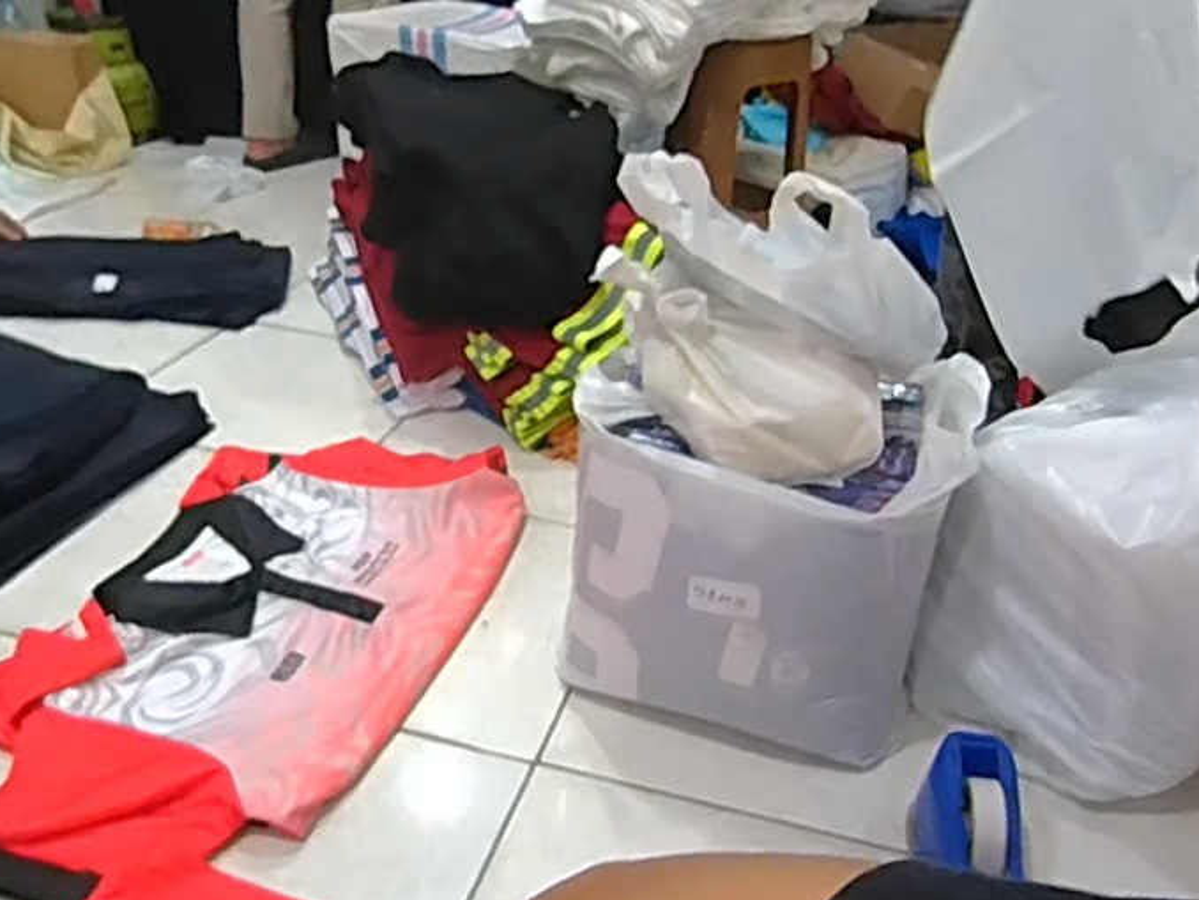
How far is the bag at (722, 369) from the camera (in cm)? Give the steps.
Edges: (597, 274), (883, 427)
Real size ≈ 27.8 cm
Size in pixels = √((883 - 597)² + (427 - 274)²) = 324 px
Focal length ≈ 1030 px
Depth = focal length · real size / size in pixels = 1030 · 27.8 / 324 = 88.4 cm
